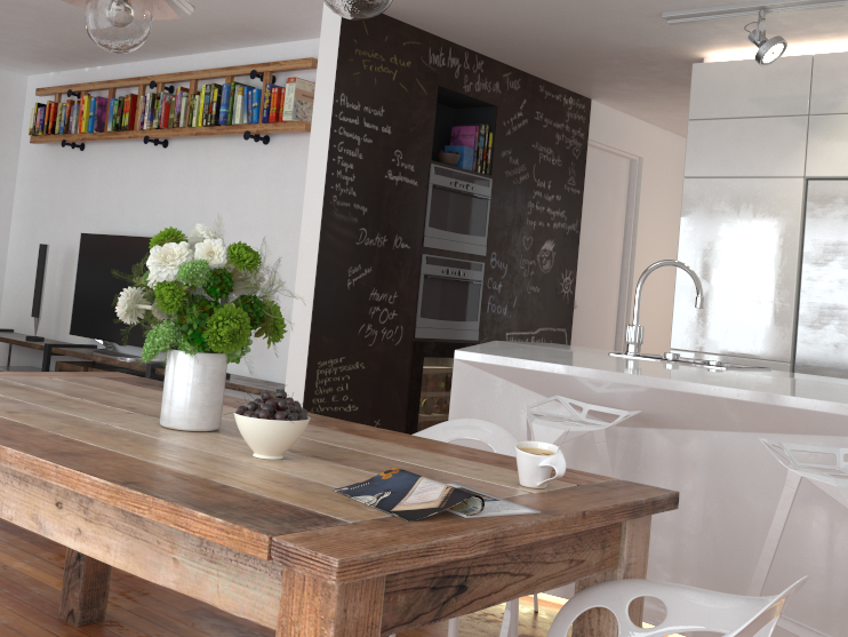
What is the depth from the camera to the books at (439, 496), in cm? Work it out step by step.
Opposite edges: (336, 490), (534, 511)
Real size across the line of sight ≈ 32.6 cm
Size in the image = √((534 - 336)² + (511 - 490)²) = 199 px
Focal length ≈ 1010 px
Distance = focal length × real size / size in the image = 1010 × 32.6 / 199 = 165.5 cm
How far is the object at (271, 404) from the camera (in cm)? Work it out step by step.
Opposite edges: (236, 407), (307, 412)
Real size across the line of sight ≈ 13.6 cm
Size in the image = √((307 - 236)² + (412 - 407)²) = 71 px
Distance = focal length × real size / size in the image = 1010 × 13.6 / 71 = 193.5 cm
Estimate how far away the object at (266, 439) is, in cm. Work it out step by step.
Opposite edges: (234, 416), (308, 422)
Real size across the line of sight ≈ 14.3 cm
Size in the image = √((308 - 234)² + (422 - 416)²) = 74 px
Distance = focal length × real size / size in the image = 1010 × 14.3 / 74 = 195.2 cm
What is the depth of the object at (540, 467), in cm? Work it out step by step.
Opposite edges: (516, 464), (566, 464)
Real size across the line of sight ≈ 9.2 cm
Size in the image = 566 - 516 = 50 px
Distance = focal length × real size / size in the image = 1010 × 9.2 / 50 = 185.8 cm
